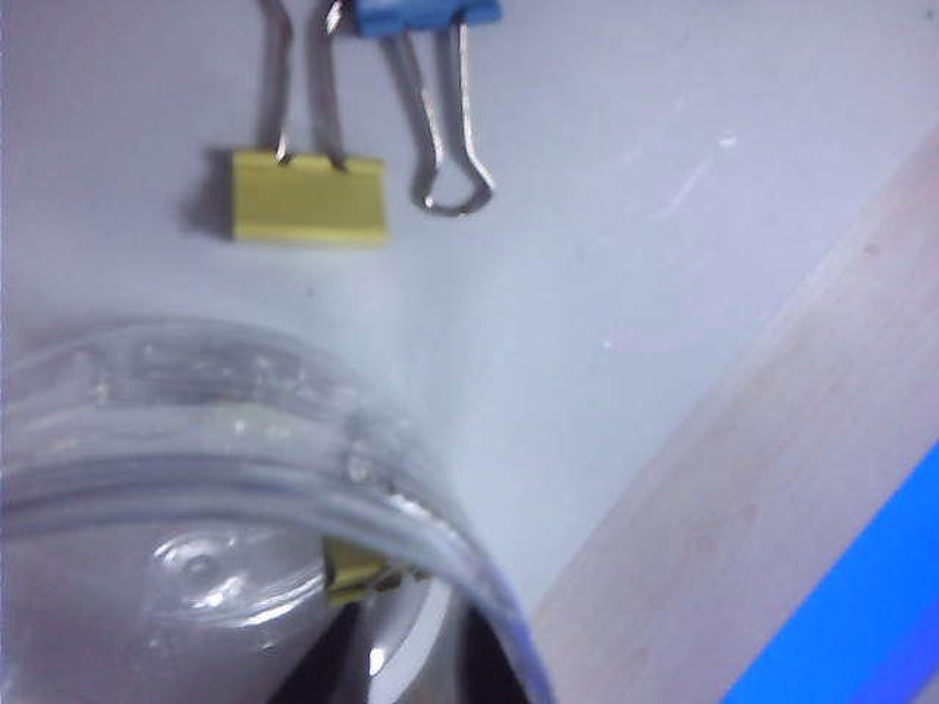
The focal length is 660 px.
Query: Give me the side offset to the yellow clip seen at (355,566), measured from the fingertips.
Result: left by 17 mm
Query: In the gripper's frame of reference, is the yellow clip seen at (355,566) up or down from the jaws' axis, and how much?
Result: down by 24 mm
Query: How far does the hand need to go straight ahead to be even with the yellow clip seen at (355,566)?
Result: around 33 mm
